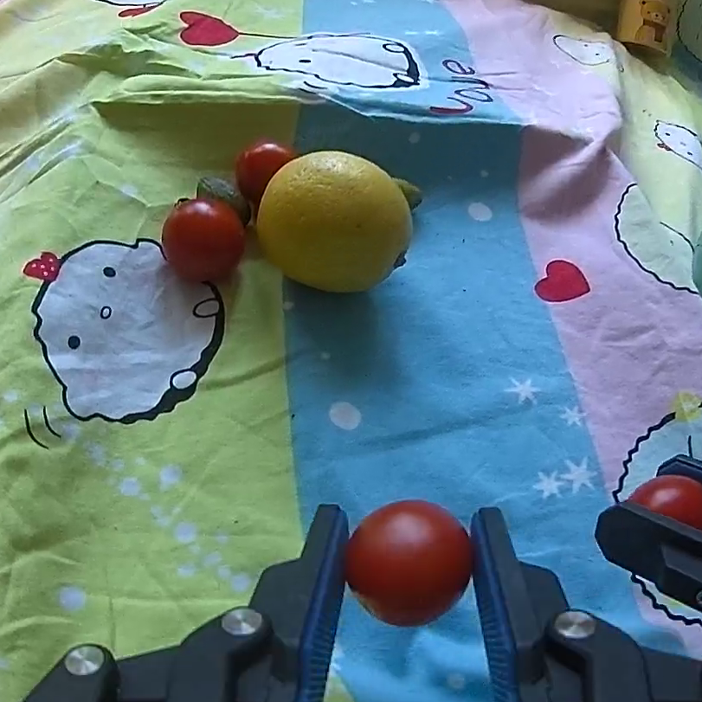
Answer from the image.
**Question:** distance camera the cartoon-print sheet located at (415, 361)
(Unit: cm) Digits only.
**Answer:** 20.4

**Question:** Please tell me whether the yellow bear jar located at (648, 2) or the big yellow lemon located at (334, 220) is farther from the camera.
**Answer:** yellow bear jar

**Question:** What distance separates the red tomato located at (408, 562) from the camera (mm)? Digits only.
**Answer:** 105

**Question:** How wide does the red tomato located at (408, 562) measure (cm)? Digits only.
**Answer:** 2.8

